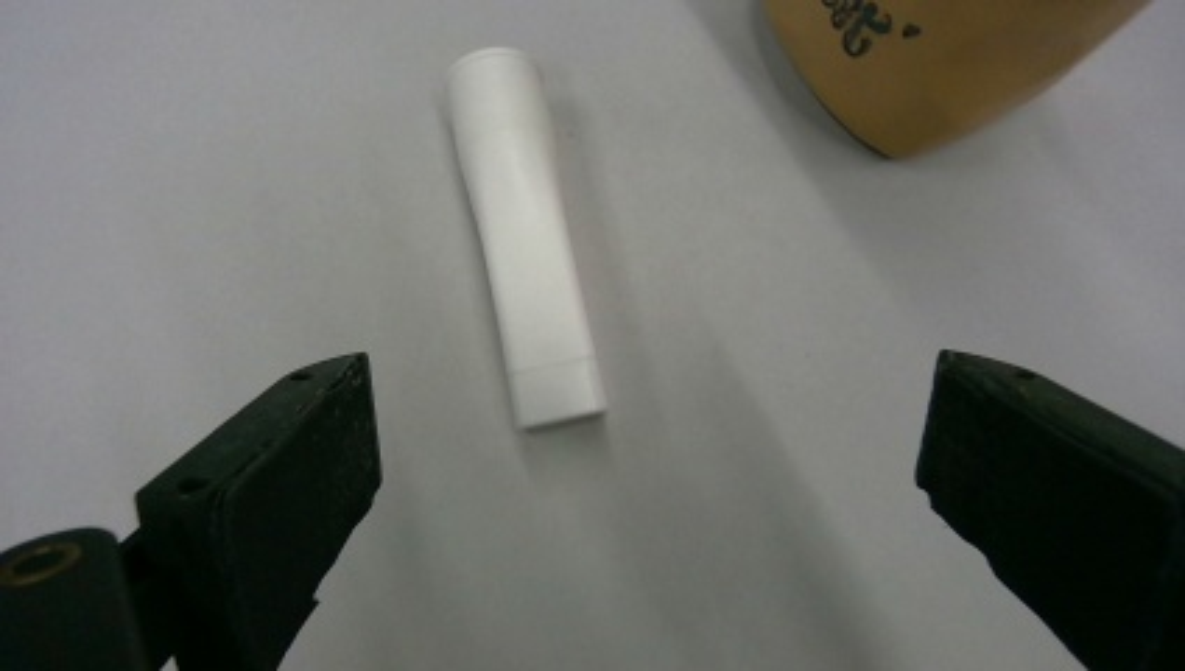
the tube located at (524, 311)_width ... 2.0 centimetres
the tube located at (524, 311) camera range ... 14.3 centimetres
